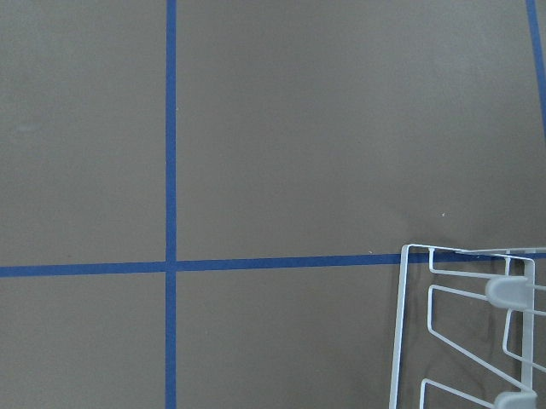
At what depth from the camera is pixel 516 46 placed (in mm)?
437

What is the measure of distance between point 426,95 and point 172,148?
0.27 m

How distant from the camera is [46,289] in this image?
38.1 centimetres

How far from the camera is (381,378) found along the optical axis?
386mm

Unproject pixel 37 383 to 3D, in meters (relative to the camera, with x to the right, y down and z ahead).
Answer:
(-0.222, 0.167, 0.370)

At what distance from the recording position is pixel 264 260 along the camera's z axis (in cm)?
39.5

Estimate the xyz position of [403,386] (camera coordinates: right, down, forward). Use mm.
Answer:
(127, 176, 386)

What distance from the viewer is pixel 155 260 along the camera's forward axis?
1.277 ft

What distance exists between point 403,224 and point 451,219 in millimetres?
51

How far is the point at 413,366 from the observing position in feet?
1.27

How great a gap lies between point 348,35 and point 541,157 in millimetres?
245

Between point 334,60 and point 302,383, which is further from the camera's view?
point 334,60

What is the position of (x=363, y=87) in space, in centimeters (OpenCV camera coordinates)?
(9.7, -12.7, 42.2)

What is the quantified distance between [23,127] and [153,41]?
15.9cm

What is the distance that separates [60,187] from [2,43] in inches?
6.55

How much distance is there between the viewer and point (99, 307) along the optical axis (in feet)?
1.25

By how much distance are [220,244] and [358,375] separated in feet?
0.61

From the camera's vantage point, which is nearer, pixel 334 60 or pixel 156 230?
pixel 156 230

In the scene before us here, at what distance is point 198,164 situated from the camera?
40.3cm

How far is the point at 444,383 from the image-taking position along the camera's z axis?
1.274 ft
